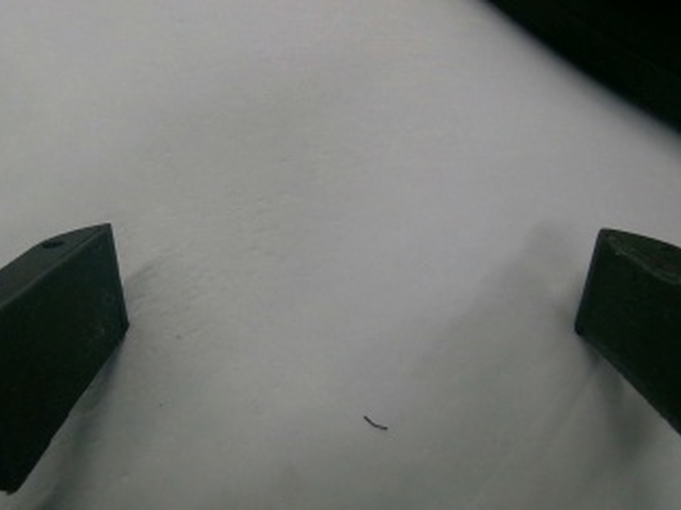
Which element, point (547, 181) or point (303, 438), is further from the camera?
point (547, 181)

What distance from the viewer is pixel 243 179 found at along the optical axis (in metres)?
0.108

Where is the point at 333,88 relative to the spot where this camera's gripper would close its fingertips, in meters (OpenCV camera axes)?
(-0.007, -0.046, 0.010)

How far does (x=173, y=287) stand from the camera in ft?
0.318

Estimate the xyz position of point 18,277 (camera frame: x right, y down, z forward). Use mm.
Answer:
(-45, 3, 62)

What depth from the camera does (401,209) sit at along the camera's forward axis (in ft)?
0.355

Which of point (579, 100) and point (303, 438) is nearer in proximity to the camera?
point (303, 438)

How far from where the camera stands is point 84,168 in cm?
10.7

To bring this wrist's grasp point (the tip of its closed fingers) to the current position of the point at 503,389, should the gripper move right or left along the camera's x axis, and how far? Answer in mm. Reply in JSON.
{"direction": "right", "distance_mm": 27}

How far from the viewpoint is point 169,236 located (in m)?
0.101

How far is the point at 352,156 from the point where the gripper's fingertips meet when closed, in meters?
0.026

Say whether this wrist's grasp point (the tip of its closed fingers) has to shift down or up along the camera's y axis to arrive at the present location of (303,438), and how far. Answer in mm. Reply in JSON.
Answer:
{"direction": "down", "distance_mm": 33}

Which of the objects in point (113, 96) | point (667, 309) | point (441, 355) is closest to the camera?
point (667, 309)

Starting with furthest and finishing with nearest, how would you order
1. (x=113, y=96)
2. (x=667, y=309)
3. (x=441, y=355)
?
(x=113, y=96)
(x=441, y=355)
(x=667, y=309)

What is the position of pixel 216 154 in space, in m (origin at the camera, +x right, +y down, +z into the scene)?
(-0.030, -0.025, 0.111)

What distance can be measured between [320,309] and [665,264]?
60mm

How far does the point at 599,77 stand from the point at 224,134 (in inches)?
4.06

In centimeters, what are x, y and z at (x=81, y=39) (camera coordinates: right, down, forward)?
(-7.1, -5.9, 12.3)

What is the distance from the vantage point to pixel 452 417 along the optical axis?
9.0cm

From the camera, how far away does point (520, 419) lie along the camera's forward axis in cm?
9.1

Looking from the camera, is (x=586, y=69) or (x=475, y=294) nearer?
(x=475, y=294)

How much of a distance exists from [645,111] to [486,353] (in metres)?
0.084

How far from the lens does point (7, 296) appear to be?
0.057 m

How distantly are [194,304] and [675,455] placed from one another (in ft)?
0.324

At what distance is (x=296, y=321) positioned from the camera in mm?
96

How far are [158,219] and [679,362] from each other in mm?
99
